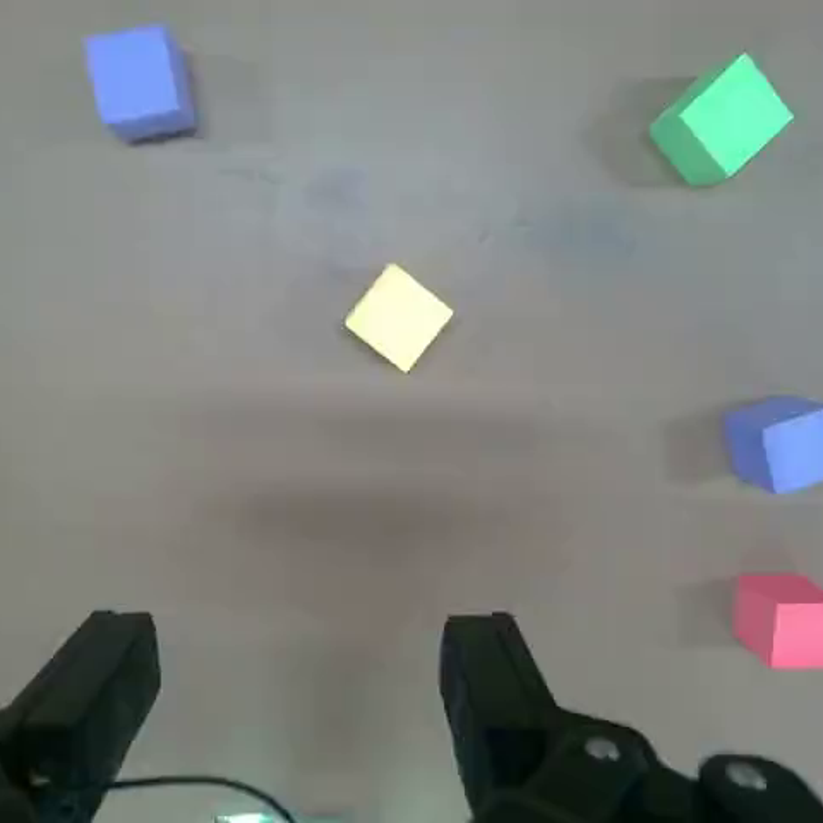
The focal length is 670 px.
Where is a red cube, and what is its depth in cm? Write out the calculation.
Position in the image: (789, 618)
Opposite edges: (790, 575), (790, 667)
Size in pixels = 667 - 575 = 92 px
Real size ~ 8.5 cm
Depth = focal length * real size / size in pixels = 670 * 8.5 / 92 = 61.9 cm
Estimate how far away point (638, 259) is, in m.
0.567
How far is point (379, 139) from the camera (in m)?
0.550
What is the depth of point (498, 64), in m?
0.538
